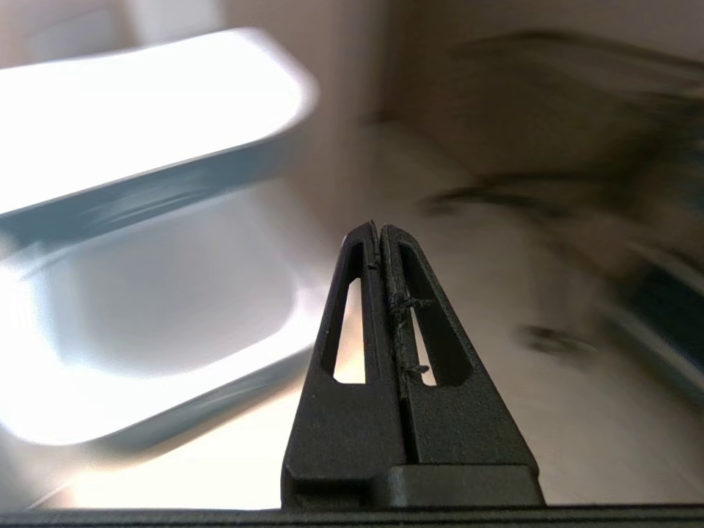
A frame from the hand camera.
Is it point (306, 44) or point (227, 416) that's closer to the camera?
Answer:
Point (227, 416) is nearer the lens.
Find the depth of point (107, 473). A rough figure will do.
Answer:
I'd say 48 cm.
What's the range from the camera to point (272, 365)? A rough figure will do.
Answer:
Roughly 55 cm.
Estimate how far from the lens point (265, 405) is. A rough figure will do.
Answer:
Around 55 cm.
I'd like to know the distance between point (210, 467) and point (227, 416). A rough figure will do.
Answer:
Best guess: 6 cm.
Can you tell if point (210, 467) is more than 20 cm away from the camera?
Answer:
yes
